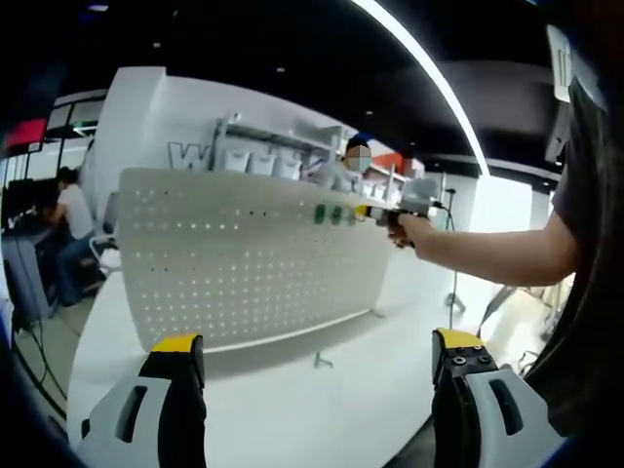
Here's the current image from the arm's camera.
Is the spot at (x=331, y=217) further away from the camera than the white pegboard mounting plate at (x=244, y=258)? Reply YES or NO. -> YES
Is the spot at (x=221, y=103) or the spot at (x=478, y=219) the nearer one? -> spot at (x=221, y=103)
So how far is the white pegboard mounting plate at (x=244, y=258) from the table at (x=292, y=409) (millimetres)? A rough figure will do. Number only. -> 297
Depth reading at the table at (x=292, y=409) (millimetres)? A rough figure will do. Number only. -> 269
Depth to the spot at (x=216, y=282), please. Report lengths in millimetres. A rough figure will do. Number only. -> 348
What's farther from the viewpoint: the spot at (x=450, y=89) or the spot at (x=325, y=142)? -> spot at (x=325, y=142)
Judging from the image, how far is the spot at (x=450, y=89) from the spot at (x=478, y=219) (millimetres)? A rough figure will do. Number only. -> 4003
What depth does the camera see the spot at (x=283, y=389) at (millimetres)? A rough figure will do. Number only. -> 315
